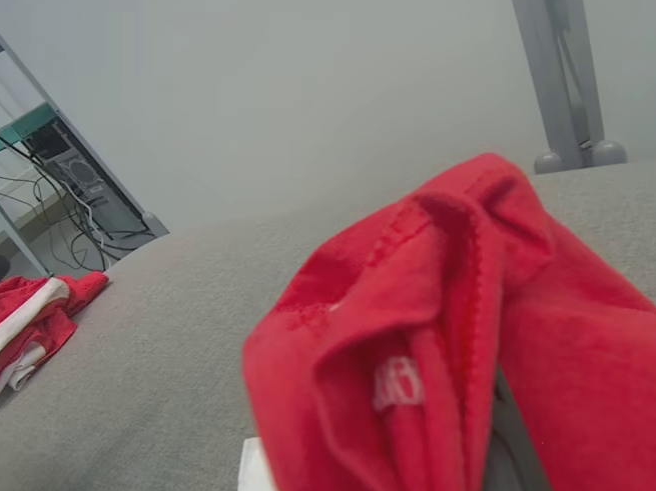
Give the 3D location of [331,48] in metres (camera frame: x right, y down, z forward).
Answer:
(0.006, -0.271, 0.713)

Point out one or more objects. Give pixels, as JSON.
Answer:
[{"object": "red cloth", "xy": [639, 384]}]

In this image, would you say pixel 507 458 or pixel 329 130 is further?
pixel 329 130

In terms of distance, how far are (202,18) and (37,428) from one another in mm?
620

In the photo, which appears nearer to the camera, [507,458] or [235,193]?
[507,458]

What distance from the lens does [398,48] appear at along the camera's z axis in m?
0.659

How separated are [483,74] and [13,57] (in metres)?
0.937

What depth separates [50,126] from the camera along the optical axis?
69.82 inches

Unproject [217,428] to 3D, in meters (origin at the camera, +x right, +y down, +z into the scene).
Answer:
(-0.061, 0.103, 0.286)

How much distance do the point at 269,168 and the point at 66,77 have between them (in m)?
0.437

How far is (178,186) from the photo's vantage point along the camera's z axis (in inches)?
44.43

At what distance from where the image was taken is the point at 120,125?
3.537 ft

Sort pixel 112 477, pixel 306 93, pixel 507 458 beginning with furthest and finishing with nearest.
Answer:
pixel 306 93
pixel 112 477
pixel 507 458

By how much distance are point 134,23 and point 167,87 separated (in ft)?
0.347

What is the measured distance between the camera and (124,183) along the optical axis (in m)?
1.220

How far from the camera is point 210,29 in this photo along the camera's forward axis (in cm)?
80.7

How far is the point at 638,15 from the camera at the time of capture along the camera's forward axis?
0.484m

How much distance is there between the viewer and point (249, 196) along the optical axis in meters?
1.030
